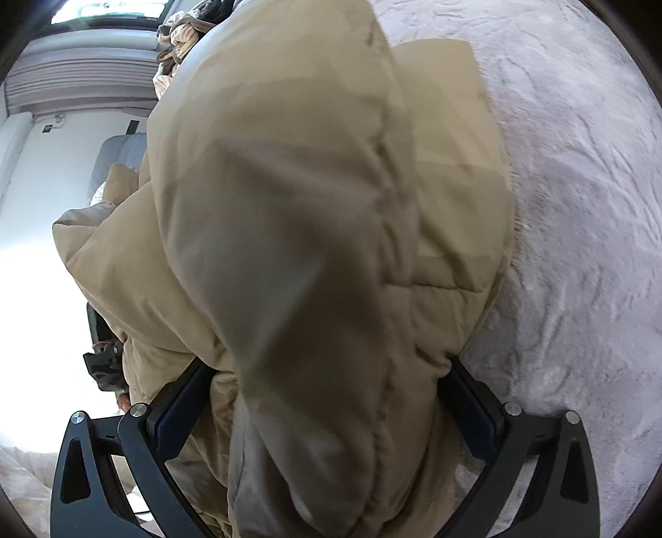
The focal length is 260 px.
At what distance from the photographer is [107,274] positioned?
3.56 inches

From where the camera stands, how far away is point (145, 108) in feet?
4.358

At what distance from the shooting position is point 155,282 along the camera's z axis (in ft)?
0.310

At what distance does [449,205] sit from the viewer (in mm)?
77

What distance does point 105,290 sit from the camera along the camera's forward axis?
3.57 inches

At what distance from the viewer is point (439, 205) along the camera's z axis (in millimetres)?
77

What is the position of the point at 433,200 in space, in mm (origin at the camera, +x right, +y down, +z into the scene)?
(37, -28, 77)

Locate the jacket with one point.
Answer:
(296, 241)

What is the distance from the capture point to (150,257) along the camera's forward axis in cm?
9.7

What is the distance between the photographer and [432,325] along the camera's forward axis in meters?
0.080

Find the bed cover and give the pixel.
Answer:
(579,206)
